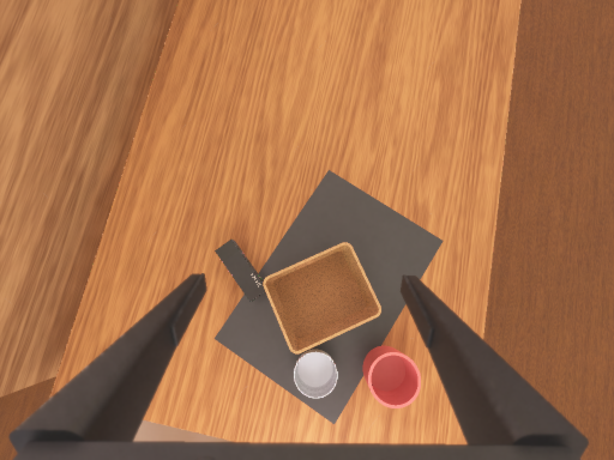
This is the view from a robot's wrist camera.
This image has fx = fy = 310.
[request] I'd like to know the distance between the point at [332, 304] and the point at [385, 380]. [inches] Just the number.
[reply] 6
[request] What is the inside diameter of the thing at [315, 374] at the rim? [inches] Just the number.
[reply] 3
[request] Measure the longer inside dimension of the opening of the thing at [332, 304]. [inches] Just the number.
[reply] 6
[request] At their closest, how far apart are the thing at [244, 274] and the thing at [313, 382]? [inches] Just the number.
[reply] 5
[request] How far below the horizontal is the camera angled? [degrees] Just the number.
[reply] 80
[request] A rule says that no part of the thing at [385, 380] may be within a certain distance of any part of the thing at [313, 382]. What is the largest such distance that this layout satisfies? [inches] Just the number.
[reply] 2
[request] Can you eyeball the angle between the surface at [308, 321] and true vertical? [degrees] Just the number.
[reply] 90
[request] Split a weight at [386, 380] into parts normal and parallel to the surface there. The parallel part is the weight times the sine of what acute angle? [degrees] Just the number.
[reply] 0
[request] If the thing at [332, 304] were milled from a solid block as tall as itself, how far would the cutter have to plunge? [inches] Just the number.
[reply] 4
